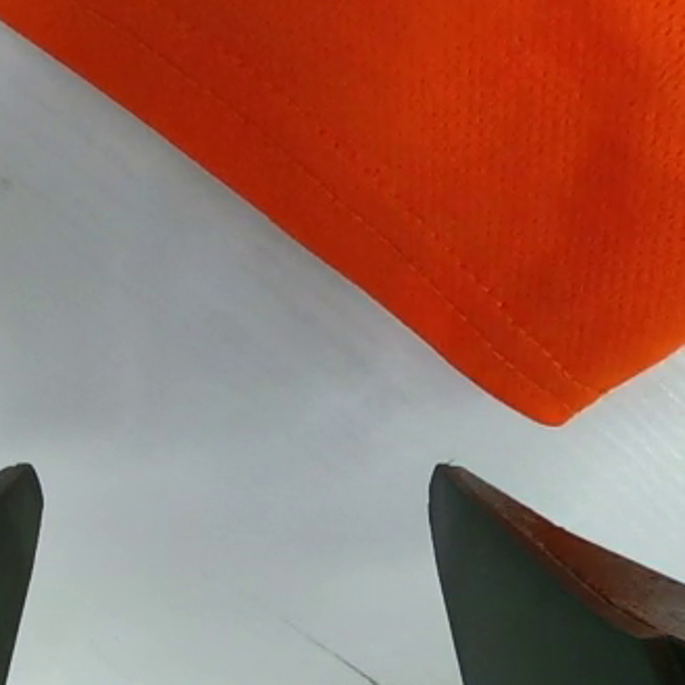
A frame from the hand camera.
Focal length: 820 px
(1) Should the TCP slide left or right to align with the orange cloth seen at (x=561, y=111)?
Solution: right
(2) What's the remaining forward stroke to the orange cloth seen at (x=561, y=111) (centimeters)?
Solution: 2.4
